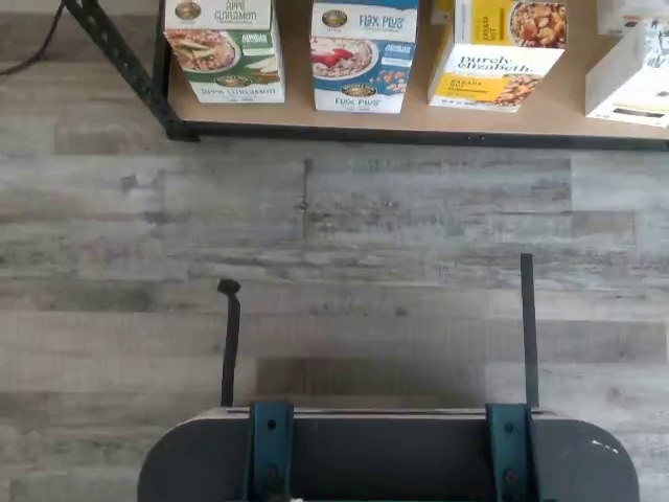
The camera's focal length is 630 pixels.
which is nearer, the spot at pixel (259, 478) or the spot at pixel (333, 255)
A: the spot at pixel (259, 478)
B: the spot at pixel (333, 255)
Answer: A
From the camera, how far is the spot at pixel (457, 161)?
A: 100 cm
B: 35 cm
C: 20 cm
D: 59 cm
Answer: A
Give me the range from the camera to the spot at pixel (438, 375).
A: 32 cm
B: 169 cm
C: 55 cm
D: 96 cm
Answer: D
